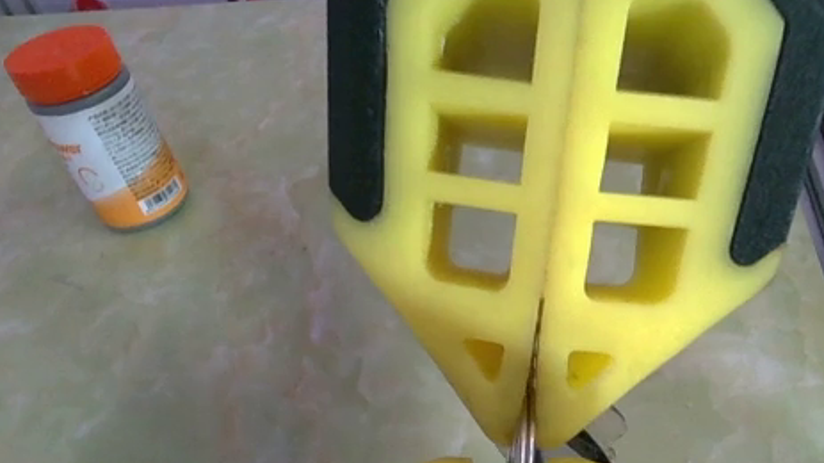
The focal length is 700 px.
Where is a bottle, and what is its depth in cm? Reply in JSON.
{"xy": [68, 73], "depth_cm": 34.9}
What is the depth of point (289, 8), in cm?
63.3
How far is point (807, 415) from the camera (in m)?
0.28
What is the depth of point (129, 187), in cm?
39.3
